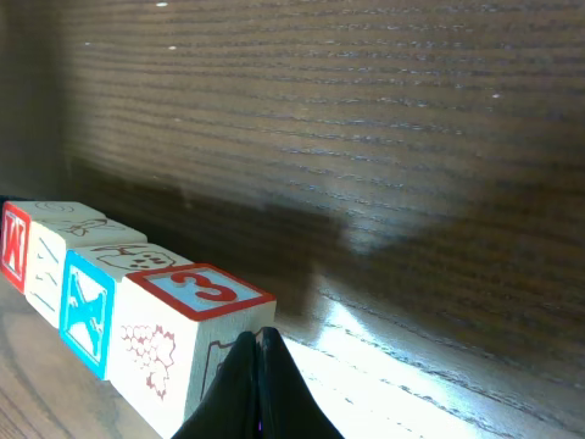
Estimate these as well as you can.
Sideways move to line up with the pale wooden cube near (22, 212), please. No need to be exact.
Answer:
left by 8cm
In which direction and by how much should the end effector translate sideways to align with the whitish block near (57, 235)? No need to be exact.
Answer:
left by 6cm
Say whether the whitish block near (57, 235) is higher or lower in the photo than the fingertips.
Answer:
higher
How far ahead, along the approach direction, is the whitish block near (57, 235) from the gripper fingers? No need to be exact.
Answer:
4cm
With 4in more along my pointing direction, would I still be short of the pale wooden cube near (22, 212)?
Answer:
no
